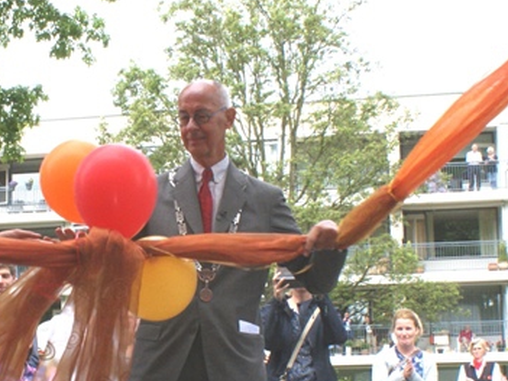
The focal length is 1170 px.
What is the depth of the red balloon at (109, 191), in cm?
371.3
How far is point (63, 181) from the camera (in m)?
4.000
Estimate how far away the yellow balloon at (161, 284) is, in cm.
378.5
